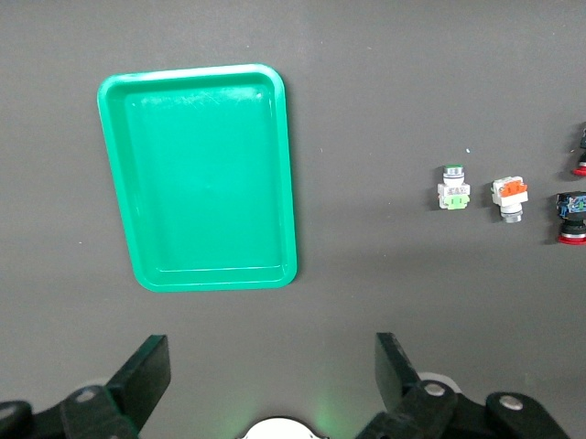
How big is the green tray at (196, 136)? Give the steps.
Real size: about 33.8 cm
Edges: (189, 69), (205, 290)
Size in pixels = sqrt((205 - 189)^2 + (290 - 69)^2) = 222 px
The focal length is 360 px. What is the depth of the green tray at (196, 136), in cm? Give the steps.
Distance = focal length * real size / size in pixels = 360 * 33.8 / 222 = 54.8 cm
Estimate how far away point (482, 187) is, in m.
0.536
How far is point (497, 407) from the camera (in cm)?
9.6
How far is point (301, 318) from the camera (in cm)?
61.7
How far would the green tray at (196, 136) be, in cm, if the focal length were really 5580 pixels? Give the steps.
Distance = focal length * real size / size in pixels = 5580 * 33.8 / 222 = 849.6 cm
